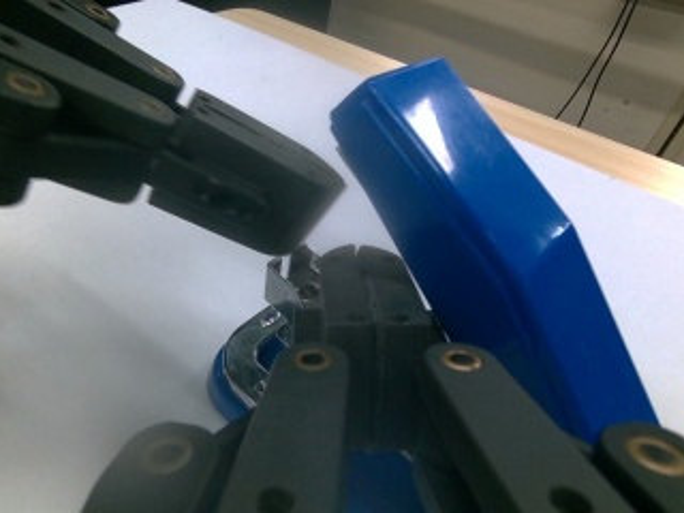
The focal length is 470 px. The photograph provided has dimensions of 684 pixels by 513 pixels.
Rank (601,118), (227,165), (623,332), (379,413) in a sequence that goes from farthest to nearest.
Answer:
1. (601,118)
2. (623,332)
3. (227,165)
4. (379,413)

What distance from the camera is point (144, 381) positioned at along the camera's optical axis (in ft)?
0.455

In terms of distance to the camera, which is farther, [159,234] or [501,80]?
[501,80]

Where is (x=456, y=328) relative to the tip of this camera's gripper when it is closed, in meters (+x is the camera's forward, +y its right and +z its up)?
(-0.037, 0.016, -0.005)

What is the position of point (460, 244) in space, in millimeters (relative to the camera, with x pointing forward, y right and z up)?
(71, 18, 2)

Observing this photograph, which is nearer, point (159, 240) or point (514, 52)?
point (159, 240)

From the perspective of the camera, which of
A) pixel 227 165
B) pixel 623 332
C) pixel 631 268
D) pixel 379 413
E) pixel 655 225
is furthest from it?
pixel 655 225

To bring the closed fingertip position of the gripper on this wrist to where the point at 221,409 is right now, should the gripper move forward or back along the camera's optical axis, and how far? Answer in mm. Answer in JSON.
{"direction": "forward", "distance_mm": 21}

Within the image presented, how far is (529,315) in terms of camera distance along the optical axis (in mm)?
69

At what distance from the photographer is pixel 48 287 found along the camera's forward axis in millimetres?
160

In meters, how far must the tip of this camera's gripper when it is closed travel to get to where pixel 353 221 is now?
0.098

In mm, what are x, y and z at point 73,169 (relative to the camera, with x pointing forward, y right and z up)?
(77, -46, 15)

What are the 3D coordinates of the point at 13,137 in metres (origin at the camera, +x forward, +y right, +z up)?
(0.066, -0.049, 0.018)

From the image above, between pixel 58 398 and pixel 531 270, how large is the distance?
0.133 m

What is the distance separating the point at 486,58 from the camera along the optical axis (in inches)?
50.82

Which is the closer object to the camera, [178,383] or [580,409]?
[580,409]

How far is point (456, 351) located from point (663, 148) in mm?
1418

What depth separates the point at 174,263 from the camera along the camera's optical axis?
0.175 meters

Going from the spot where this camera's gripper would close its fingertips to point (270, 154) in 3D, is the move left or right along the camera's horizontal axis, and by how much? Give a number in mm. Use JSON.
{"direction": "left", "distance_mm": 18}

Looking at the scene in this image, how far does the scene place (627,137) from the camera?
4.032 ft

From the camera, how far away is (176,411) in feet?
0.437

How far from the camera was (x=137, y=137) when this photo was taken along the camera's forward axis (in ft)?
0.273

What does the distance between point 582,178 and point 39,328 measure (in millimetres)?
262

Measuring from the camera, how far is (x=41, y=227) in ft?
0.594

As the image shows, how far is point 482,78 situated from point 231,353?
1371 mm

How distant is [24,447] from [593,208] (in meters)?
0.252

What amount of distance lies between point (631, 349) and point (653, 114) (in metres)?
1.259
